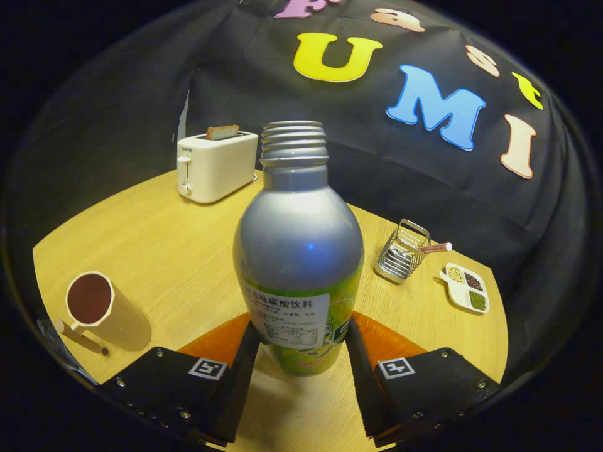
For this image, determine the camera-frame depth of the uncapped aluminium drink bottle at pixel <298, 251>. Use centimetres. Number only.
7.6
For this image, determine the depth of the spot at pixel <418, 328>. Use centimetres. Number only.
26.3
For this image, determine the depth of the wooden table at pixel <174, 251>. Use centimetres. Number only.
33.1
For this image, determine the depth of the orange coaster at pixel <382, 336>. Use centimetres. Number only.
9.9
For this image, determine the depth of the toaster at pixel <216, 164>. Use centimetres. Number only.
42.1
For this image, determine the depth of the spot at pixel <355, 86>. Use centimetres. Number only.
51.1
